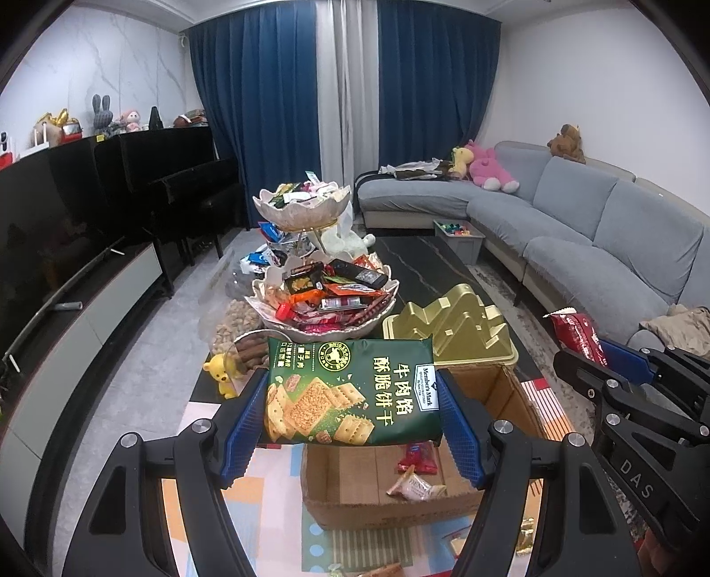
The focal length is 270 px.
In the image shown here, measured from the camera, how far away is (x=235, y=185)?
204.4cm

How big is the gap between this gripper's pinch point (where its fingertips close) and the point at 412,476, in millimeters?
252

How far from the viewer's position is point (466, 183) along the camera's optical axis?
1.95 metres

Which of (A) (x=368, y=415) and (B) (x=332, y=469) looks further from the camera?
(B) (x=332, y=469)

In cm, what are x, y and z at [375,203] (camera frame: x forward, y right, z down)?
(173.2, 15.3, -65.3)

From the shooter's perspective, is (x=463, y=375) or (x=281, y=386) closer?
(x=281, y=386)

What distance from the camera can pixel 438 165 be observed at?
75.92 inches

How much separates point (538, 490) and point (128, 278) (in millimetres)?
1668

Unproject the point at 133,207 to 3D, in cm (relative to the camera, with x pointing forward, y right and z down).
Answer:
(117.4, -131.0, -56.5)

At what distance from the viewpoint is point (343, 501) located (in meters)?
0.28

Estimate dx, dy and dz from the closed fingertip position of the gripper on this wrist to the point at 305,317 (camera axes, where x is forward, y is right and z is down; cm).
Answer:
(32.4, -7.8, -0.8)

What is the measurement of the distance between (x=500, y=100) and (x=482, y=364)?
2.99 meters

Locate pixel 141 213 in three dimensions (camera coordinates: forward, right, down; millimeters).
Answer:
(1207, -1255, -528)

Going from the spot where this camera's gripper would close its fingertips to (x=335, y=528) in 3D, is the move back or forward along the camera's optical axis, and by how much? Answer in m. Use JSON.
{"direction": "forward", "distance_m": 0.107}

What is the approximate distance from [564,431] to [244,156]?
2.71 meters

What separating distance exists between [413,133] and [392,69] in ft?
2.22

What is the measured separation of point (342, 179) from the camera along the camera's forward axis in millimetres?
2321

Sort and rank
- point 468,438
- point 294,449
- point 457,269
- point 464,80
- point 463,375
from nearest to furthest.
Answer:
1. point 468,438
2. point 463,375
3. point 294,449
4. point 457,269
5. point 464,80

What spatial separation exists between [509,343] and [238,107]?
2661 mm

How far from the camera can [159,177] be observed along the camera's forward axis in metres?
1.43

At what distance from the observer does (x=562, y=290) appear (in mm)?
842

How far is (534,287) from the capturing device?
43.07 inches

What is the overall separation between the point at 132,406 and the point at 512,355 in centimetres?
129.1

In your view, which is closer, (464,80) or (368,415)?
(368,415)

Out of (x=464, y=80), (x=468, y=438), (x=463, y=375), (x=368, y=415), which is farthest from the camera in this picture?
(x=464, y=80)

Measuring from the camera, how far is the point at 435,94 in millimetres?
1910

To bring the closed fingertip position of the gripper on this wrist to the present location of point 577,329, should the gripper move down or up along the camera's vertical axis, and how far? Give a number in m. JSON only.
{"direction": "up", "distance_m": 0.018}
